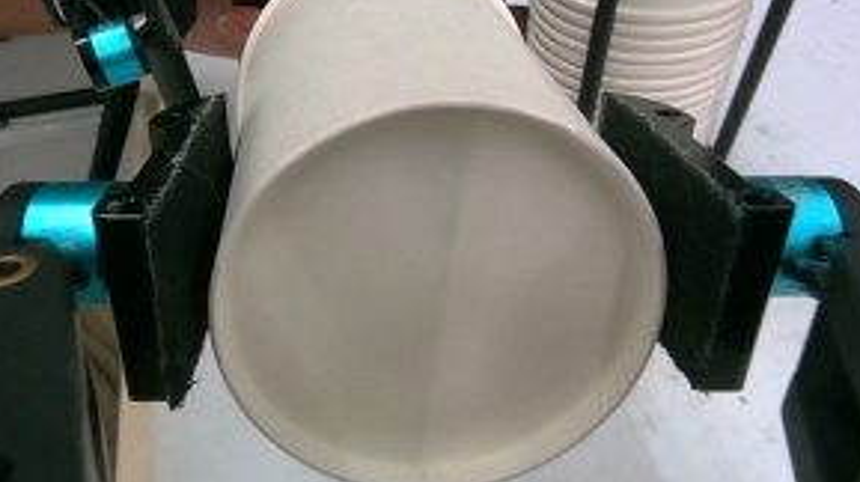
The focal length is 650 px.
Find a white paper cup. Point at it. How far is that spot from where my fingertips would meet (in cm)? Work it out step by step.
Where the fingertips would meet: at (413, 215), depth: about 11.2 cm
White paper cup: at (438, 269), depth: about 7.9 cm
Ahead = object depth - fingertip depth = 7.9 - 11.2 = -3.3 cm
Right of the fingertips: about 0.0 cm
Down from the fingertips: about 0.5 cm
Straight-line distance = sqrt(ahead^2 + right^2 + down^2) = sqrt((-3.3)^2 + 0.0^2 + 0.5^2) = 3.3 cm
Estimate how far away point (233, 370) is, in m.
0.08
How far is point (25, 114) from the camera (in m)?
1.48
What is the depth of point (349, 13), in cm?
9.9
